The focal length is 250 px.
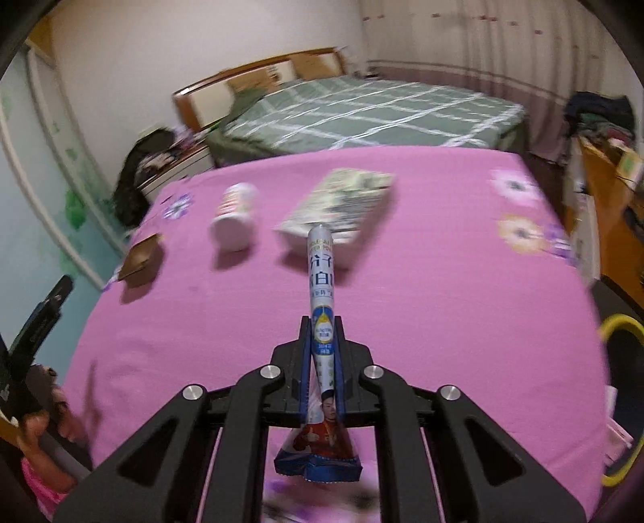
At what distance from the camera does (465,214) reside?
0.225 m

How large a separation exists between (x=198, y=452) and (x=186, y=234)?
312mm

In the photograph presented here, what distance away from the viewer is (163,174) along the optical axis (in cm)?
146.7

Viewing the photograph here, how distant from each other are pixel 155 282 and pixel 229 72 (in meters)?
2.322

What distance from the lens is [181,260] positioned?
0.270 metres

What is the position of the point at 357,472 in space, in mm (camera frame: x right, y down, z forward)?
(15, 79, 68)

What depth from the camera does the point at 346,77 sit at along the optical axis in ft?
6.683

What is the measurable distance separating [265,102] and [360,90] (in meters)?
0.794

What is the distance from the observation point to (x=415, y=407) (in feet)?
0.195

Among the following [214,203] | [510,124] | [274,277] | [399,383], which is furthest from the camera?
[510,124]

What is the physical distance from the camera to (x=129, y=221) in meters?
1.475

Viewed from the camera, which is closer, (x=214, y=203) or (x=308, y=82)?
(x=214, y=203)

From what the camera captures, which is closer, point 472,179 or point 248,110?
point 472,179

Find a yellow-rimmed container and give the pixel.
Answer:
(622,396)

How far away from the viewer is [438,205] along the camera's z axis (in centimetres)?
24.0

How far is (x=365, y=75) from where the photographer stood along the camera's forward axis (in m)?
2.564

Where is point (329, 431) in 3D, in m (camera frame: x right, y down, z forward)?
(0.004, 0.062, 0.076)

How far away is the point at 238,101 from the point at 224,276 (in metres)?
2.026
